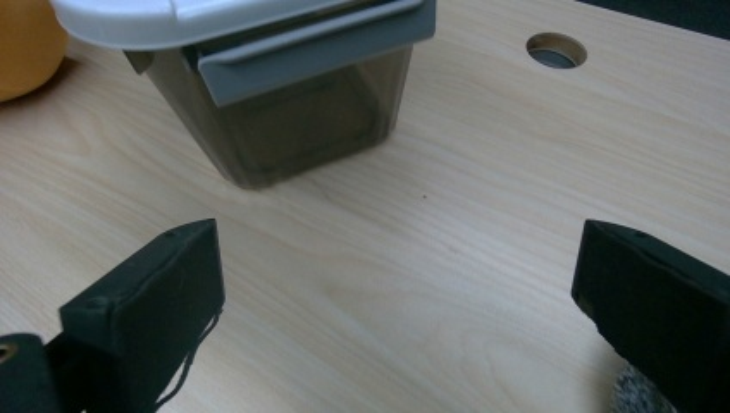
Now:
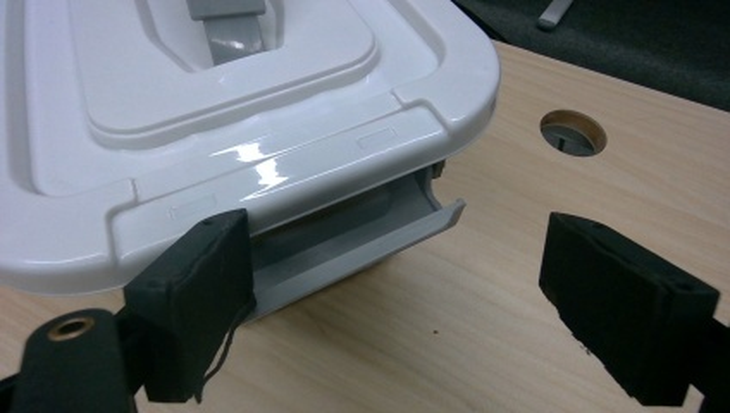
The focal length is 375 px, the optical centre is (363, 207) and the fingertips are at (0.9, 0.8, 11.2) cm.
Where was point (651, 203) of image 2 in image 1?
[624, 105]
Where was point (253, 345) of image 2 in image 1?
[266, 205]
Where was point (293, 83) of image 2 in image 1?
out of view
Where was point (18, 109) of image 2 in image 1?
out of view
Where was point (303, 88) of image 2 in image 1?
out of view
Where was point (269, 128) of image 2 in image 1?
out of view
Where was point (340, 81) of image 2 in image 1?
out of view
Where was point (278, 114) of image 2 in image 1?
out of view
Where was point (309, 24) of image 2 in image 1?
out of view
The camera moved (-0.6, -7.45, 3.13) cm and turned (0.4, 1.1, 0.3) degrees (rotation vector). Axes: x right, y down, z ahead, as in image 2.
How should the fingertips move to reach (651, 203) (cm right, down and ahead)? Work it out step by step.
Same point in image 1: (624, 105)
Lens distortion: small
Corrected for the turn = (624, 105) rotated by (-0.4, -1.1, -0.3) degrees = (612, 108)
Parallax in y = 108 - 203 = -95 px
Pixels from centre = 108 - 207 = -99 px
Depth = (focal length * move down - pixels from centre * move ahead) / parallax = (375 * (-7.45) - (-99) * 3.13) / (-95) = (-2793.75 - (-309.87)) / (-95) = -2483.88 / (-95) = 26.1 cm
Right of the camera ~ 20.3 cm
Down from the camera ~ -0.3 cm
Offset = (right, down, depth) - fingertips = (20.3, -0.3, 26.1) - (0.9, 0.8, 11.2) = (19.4, -1.1, 14.9) cm
Is that point where the fingertips would close? no
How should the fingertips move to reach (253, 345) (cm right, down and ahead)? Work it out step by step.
Same point in image 1: (266, 205)
Lens distortion: small
Corrected for the turn = (266, 205) rotated by (-0.4, -1.1, -0.3) degrees = (258, 208)
Parallax in y = 208 - 345 = -137 px
Pixels from centre = 208 - 207 = 1 px
Depth = (focal length * move down - pixels from centre * move ahead) / parallax = (375 * (-7.45) - 1 * 3.13) / (-137) = (-2793.75 - 3.13) / (-137) = -2796.88 / (-137) = 20.4 cm
Right of the camera = (x - centre x) * depth / focal length = (253 - 363) * 20.4 / 375 = -6.0 cm
Down from the camera = (y - centre y) * depth / focal length = (345 - 207) * 20.4 / 375 = 7.5 cm
Offset = (right, down, depth) - fingertips = (-6.0, 7.5, 20.4) - (0.9, 0.8, 11.2) = (-6.9, 6.7, 9.2) cm
Is that point where the fingertips would close? no
